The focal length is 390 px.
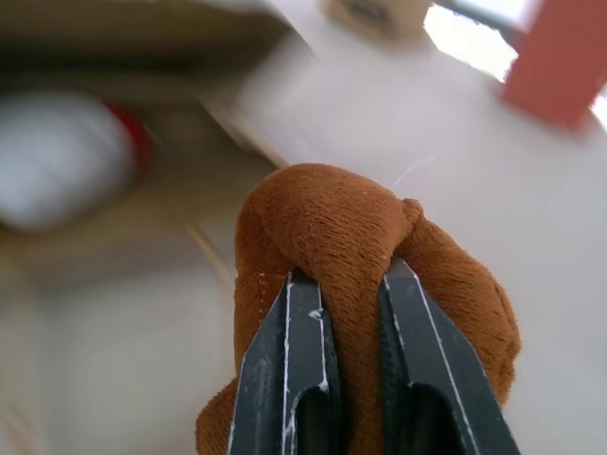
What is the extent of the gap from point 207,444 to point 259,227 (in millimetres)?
49

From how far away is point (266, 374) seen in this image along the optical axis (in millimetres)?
60

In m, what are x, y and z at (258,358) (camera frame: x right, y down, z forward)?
(-0.007, 0.021, 0.062)

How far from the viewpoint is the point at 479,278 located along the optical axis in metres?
0.09

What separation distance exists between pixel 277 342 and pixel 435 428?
27 mm

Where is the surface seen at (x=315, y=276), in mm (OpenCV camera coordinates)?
(2, 10, 77)

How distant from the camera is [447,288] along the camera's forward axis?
0.295 feet

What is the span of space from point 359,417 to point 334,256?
0.094 ft

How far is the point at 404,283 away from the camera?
0.08 metres

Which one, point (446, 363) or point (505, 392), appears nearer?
point (446, 363)

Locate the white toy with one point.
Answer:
(63, 169)

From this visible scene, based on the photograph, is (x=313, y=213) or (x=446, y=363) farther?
(x=313, y=213)

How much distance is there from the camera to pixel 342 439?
2.55 inches

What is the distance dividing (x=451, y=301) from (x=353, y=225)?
29 mm

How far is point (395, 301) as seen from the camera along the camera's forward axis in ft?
0.23

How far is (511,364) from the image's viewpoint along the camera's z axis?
0.09 meters

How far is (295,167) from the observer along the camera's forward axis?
10.8 centimetres
